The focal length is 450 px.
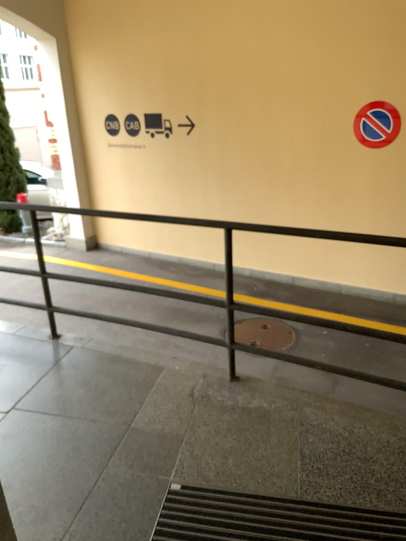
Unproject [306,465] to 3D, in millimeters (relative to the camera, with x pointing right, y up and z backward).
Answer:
(455, -873, -1978)

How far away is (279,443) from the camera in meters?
2.11

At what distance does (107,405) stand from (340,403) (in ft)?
4.02

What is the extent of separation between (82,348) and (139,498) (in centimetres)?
134

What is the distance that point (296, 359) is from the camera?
2.21 meters

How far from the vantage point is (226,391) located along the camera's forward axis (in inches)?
98.3

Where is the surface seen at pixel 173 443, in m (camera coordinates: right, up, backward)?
(-0.13, -0.84, -2.13)

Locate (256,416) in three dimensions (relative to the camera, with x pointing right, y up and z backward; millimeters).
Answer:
(272, -767, -2295)

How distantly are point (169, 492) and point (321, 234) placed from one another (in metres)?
1.35

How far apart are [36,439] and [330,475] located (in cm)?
137

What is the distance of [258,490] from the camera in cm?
186

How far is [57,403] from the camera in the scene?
96.4 inches

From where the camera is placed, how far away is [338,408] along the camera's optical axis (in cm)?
232

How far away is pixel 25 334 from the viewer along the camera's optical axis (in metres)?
3.24

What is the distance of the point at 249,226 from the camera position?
7.28 feet

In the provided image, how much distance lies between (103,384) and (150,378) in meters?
0.27

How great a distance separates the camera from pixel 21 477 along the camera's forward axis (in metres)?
1.98
